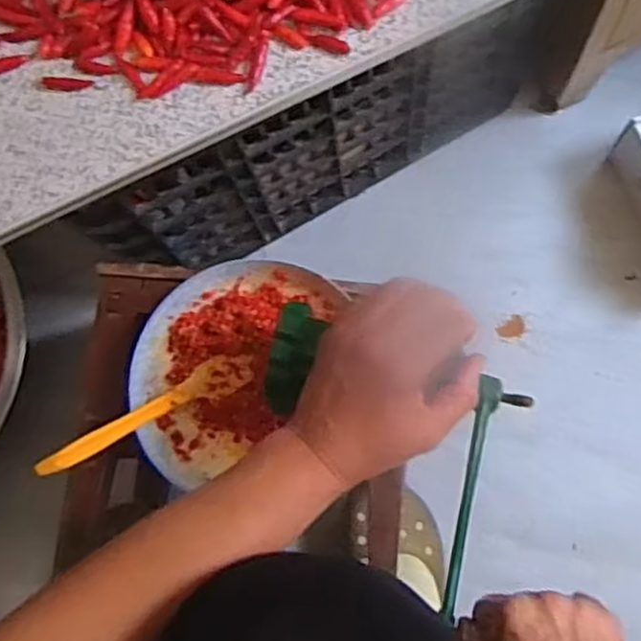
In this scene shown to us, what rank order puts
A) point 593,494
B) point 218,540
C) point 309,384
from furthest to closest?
point 593,494, point 309,384, point 218,540

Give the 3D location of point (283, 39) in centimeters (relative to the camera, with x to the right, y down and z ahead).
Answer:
(-2.9, -21.8, 55.1)

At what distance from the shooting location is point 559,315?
0.80 meters

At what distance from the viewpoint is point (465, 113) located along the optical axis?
31.58 inches

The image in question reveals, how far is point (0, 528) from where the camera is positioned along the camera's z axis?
77.5cm

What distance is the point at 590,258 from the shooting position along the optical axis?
0.81 meters

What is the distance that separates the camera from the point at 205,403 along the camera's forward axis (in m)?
0.60

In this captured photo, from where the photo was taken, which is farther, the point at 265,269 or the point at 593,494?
the point at 593,494

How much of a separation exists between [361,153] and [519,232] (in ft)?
0.67

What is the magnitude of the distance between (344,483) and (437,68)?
1.387 feet

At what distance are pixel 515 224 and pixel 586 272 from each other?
10.0cm

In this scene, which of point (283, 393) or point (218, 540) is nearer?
point (218, 540)

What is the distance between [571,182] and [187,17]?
1.567ft

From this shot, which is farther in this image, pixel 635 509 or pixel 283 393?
pixel 635 509

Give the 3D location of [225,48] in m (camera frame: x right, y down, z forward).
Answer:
(-0.072, -0.209, 0.550)

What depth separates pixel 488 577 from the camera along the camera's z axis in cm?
76.8

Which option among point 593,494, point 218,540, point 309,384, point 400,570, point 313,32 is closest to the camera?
point 218,540

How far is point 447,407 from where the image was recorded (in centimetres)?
44.6

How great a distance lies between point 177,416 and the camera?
618mm

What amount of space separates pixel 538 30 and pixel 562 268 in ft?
0.87

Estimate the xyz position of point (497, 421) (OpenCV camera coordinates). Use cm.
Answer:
(19.5, 10.9, 79.1)

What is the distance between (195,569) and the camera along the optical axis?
38.3 centimetres

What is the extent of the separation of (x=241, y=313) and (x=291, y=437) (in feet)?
0.59
